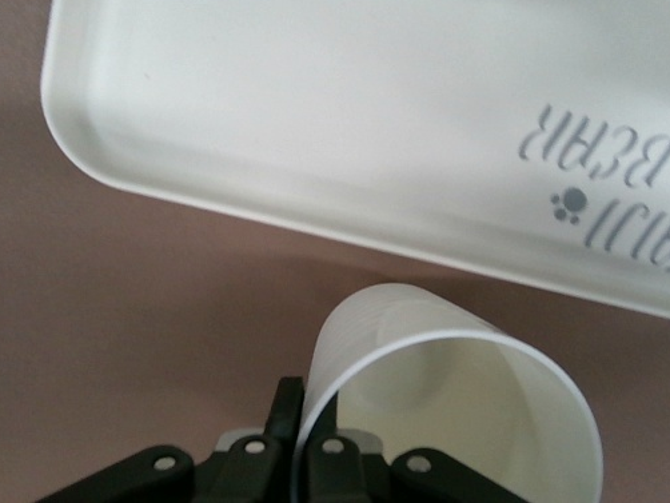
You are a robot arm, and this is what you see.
**Question:** From this vantage point, how far off is the tray at x=308, y=106? Report lengths in centimeters. Number only.
**Answer:** 19.8

**Question:** Out of point x=150, y=360 and point x=84, y=495, which is closer in?
**Answer:** point x=84, y=495

**Question:** What is the depth value of point x=286, y=494? Report lengths in centimeters. Number only.
**Answer:** 13.1

**Question:** Camera distance of point x=306, y=68? Report lengths in centimeters. Number only.
**Answer:** 19.4

**Question:** Report the point-to-point distance between point x=179, y=342 and the tray at x=308, y=106. Report lengths in centimeters. Number only.
**Answer:** 11.2

**Question:** I want to know how far point x=494, y=192 is from the camera. Report lengths in centimeters. Number only.
**Answer:** 21.2

